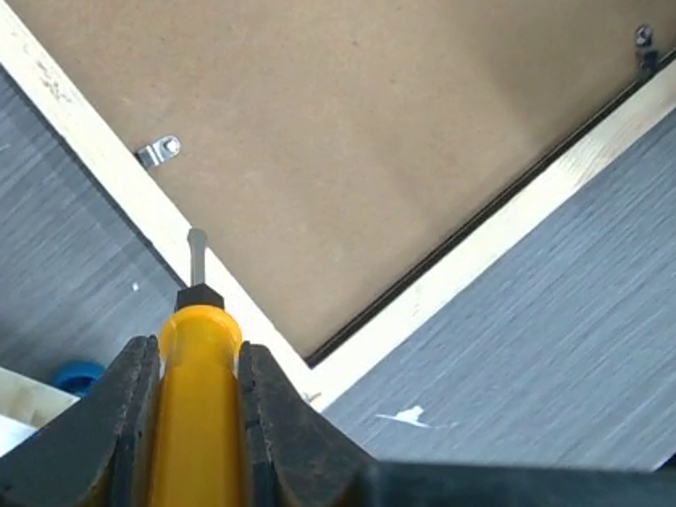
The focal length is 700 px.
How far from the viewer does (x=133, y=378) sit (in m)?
0.114

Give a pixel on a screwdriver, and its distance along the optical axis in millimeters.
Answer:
(194, 478), 100 millimeters

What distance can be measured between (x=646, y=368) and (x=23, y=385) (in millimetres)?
265

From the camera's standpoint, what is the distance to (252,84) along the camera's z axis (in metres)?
0.258

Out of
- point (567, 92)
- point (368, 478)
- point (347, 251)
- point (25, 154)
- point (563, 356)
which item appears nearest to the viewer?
point (368, 478)

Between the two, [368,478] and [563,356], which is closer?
[368,478]

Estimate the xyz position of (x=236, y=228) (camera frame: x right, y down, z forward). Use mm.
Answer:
(-39, -9, 262)

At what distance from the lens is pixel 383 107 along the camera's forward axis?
27.5 cm

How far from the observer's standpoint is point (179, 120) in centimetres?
25.1

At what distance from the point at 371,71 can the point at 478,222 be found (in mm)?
72

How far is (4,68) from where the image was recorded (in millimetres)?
238

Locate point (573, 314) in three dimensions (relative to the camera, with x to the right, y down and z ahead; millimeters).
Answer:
(98, 26, 321)

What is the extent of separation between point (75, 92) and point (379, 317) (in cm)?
14.0

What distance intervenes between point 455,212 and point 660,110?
0.302 feet

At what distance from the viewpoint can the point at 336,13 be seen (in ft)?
0.870

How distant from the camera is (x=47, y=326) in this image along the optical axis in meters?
0.252

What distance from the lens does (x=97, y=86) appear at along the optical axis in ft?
0.790

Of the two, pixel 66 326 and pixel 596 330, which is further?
pixel 596 330
